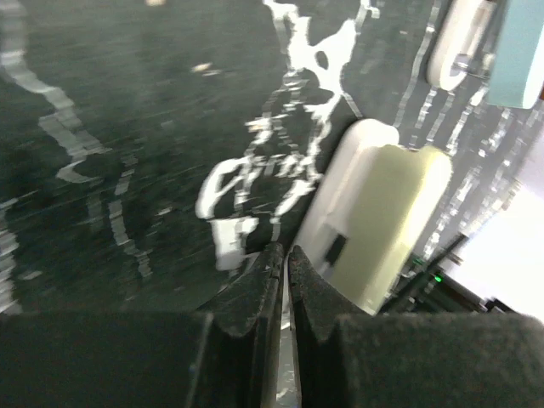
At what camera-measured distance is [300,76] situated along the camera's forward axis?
0.109 meters

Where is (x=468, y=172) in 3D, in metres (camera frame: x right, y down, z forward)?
(0.176, -0.028, 0.319)

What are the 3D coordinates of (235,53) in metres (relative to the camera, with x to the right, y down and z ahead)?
(-0.009, -0.036, 0.089)

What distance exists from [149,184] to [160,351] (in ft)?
0.217

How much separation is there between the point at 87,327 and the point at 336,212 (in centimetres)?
12.0

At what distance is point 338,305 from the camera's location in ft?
0.275

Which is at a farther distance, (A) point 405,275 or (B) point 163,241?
(A) point 405,275

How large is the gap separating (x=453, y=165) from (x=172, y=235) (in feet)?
0.773

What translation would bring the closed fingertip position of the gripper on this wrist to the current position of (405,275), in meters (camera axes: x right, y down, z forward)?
(0.137, 0.057, 0.233)

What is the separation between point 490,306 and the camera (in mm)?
381

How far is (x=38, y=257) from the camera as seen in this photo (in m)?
0.083

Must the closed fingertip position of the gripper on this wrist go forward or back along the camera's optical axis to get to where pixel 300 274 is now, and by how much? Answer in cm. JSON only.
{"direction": "back", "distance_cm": 4.3}

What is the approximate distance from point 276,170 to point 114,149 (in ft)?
0.185

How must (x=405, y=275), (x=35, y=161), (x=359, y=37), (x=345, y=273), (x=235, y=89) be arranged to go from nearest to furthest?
(x=35, y=161) → (x=235, y=89) → (x=359, y=37) → (x=345, y=273) → (x=405, y=275)

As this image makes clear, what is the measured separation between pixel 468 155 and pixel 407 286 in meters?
0.162

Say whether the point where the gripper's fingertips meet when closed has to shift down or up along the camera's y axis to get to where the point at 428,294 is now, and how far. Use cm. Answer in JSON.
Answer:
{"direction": "down", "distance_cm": 8.2}

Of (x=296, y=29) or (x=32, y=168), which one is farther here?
(x=296, y=29)

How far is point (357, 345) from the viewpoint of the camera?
33 millimetres

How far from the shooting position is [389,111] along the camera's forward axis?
0.158 meters

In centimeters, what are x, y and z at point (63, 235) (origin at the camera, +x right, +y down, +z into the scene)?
(-4.7, 0.7, 8.4)

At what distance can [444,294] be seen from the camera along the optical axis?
395 millimetres

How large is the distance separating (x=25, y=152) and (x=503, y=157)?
0.453 meters

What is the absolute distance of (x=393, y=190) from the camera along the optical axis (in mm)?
129

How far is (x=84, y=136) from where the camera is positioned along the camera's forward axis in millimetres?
75

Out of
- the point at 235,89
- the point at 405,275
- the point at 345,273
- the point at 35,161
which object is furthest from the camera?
the point at 405,275

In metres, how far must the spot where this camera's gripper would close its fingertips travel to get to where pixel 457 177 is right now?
0.214
